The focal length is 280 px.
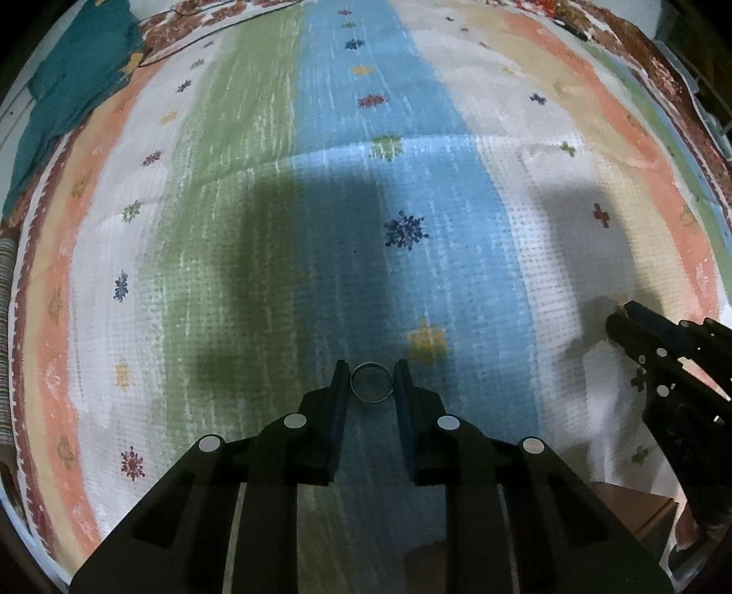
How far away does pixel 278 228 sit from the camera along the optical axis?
0.142 meters

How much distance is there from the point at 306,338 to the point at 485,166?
143 millimetres

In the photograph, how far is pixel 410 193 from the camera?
0.145m

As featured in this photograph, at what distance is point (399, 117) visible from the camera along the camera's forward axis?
0.159 m

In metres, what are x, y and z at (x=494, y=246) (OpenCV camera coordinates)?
(0.065, -0.029, 0.137)

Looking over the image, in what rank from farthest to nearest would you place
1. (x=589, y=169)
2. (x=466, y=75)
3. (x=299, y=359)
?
(x=466, y=75) > (x=589, y=169) > (x=299, y=359)

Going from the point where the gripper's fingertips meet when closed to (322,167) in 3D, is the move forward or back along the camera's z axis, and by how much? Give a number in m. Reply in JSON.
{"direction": "forward", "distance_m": 0.020}

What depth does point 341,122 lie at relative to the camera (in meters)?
0.160

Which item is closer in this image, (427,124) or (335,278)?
(335,278)

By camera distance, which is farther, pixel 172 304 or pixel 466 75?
pixel 466 75

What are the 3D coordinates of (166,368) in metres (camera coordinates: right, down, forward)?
(-0.112, 0.036, 0.121)

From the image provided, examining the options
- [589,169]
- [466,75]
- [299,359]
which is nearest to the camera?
[299,359]

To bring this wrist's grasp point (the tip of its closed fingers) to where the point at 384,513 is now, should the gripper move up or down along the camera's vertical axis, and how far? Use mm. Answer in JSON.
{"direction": "down", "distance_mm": 67}

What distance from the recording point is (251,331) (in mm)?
128

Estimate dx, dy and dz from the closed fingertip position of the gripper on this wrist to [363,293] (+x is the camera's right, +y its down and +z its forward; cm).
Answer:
(-0.3, -3.9, 0.4)

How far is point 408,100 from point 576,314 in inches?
7.09

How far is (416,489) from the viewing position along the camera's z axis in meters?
0.111

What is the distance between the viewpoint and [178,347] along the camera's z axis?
0.124 m

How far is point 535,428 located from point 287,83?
11.67 inches

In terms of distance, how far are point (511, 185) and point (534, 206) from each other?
0.019 m

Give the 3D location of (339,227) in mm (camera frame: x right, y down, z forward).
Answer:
(-16, -38, 142)

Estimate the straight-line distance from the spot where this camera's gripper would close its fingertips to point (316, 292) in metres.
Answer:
0.047

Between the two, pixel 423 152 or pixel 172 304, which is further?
pixel 423 152

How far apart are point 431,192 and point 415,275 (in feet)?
0.164

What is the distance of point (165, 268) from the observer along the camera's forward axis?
13.5cm

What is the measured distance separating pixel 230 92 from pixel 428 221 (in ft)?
0.705

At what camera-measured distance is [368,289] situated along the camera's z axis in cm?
13.5
